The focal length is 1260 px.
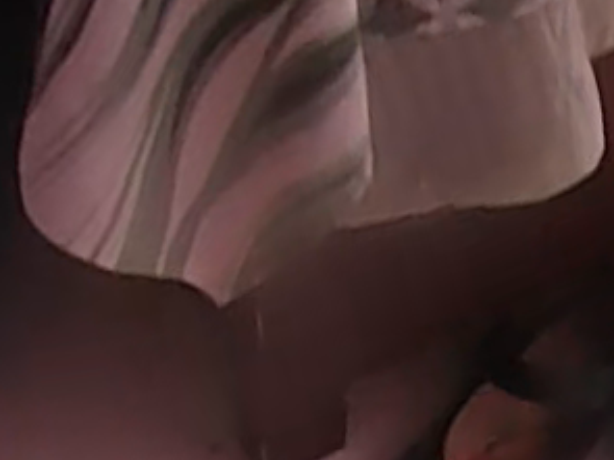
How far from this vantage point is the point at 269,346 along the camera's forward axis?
0.77 m

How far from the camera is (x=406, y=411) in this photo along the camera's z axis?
745 mm

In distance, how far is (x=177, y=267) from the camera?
1.741 ft

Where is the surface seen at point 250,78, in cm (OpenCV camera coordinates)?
(-2.0, -5.6, 46.5)

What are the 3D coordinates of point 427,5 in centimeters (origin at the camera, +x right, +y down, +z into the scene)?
(4.6, -8.4, 47.0)

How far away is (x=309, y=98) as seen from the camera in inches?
18.02

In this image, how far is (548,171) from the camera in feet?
1.68

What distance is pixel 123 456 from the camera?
0.77 meters

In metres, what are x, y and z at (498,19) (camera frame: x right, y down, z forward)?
(0.073, -0.080, 0.472)

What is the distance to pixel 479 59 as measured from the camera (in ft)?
1.58

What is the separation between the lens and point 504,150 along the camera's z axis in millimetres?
505

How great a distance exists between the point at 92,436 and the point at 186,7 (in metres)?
0.39

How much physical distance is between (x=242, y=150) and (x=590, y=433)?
0.35m

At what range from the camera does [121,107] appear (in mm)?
466

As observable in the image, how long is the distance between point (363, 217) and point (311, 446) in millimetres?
262

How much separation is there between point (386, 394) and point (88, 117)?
33.7cm
